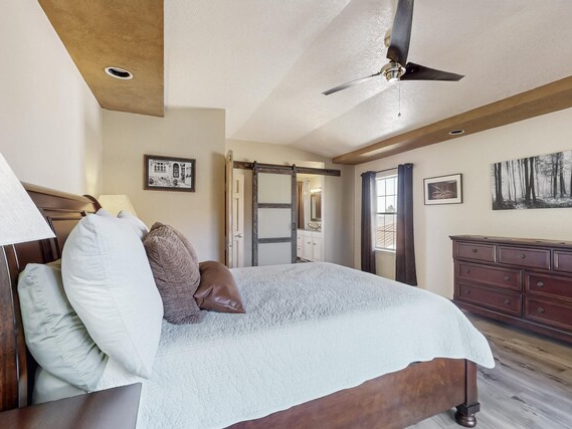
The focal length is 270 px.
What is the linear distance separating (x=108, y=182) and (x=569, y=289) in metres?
4.74

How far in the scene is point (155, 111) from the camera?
309cm

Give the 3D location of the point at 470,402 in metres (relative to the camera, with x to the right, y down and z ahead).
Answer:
(1.10, 1.11, 1.59)

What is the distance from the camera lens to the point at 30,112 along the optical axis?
1429 millimetres

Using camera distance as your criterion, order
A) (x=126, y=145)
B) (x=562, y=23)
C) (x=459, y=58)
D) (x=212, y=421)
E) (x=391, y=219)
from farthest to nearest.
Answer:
(x=391, y=219)
(x=126, y=145)
(x=459, y=58)
(x=562, y=23)
(x=212, y=421)

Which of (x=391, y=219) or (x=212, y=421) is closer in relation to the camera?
(x=212, y=421)

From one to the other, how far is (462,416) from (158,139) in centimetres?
368

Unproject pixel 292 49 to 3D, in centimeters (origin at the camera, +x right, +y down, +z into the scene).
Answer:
(6, -147, 244)

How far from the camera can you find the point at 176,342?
1072mm

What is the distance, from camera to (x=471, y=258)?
3196 mm

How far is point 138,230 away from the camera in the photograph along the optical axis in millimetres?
1638

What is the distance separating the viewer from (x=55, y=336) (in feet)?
2.77

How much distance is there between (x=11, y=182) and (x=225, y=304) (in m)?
1.03

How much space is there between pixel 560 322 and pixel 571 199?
1.22 metres

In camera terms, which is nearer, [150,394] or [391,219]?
[150,394]

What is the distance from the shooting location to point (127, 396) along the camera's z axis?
805 millimetres

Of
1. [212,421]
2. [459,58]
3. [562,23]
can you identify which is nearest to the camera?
[212,421]

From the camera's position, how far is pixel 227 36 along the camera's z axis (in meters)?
2.22

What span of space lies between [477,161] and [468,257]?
132cm

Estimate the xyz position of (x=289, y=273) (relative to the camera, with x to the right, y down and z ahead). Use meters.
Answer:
(0.03, 0.50, 2.30)

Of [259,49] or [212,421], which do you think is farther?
[259,49]

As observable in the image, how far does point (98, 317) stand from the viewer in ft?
2.78

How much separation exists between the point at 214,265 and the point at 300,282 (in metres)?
0.62
